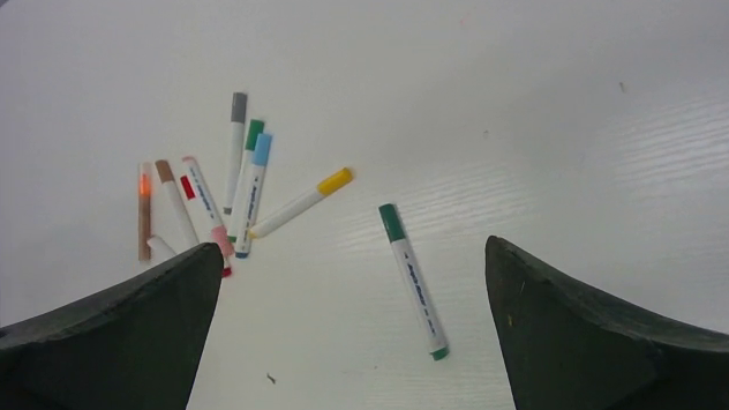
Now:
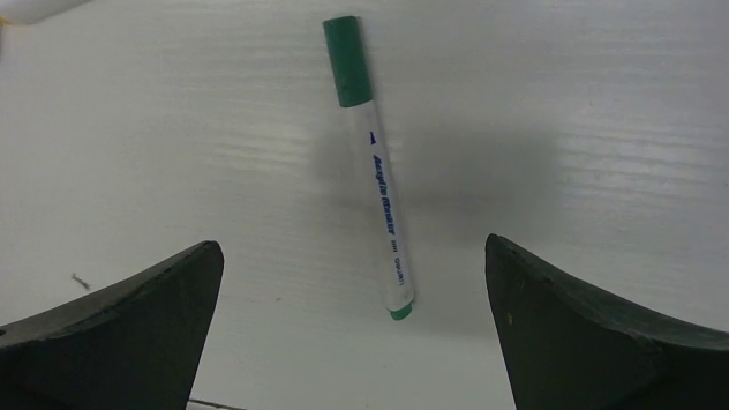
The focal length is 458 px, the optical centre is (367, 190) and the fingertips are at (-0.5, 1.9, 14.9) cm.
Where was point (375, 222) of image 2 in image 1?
[413, 300]
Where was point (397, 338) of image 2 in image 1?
[441, 378]
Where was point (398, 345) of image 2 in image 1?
[440, 384]
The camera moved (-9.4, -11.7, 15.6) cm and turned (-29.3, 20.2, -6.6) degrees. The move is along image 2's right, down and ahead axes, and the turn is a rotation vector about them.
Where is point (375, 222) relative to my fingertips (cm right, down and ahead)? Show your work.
In image 1: (413, 300)
Lens distortion: small
With the camera's turn undone = (413, 300) rotated by (29.3, -20.2, 6.6) degrees = (246, 53)
Disparity in y = 53 - 222 = -169 px
Pixels from centre = 53 - 190 = -137 px
Depth = (focal length × move down - pixels from centre × move ahead) / disparity = (458 × (-11.7) - (-137) × 15.6) / (-169) = (-5358.6 - (-2137.2)) / (-169) = -3221.4 / (-169) = 19.1 cm
Right of the camera = (x - centre x) × depth / focal length = (375 - 367) × 19.1 / 458 = 0.3 cm
Down from the camera = (y - centre y) × depth / focal length = (222 - 190) × 19.1 / 458 = 1.3 cm
Offset = (right, down, depth) - fingertips = (0.3, 1.3, 19.1) - (-0.5, 1.9, 14.9) = (0.8, -0.6, 4.2) cm
Between the fingers? no
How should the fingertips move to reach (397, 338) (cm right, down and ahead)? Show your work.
In image 1: (441, 378)
Lens distortion: small
With the camera's turn undone = (441, 378) rotated by (29.3, -20.2, 6.6) degrees = (267, 130)
Disparity in y = 130 - 338 = -208 px
Pixels from centre = 130 - 190 = -60 px
Depth = (focal length × move down - pixels from centre × move ahead) / disparity = (458 × (-11.7) - (-60) × 15.6) / (-208) = (-5358.6 - (-936)) / (-208) = -4422.6 / (-208) = 21.3 cm
Right of the camera = (x - centre x) × depth / focal length = (397 - 367) × 21.3 / 458 = 1.4 cm
Down from the camera = (y - centre y) × depth / focal length = (338 - 190) × 21.3 / 458 = 6.9 cm
Offset = (right, down, depth) - fingertips = (1.4, 6.9, 21.3) - (-0.5, 1.9, 14.9) = (1.9, 5.0, 6.4) cm
Between the fingers? no
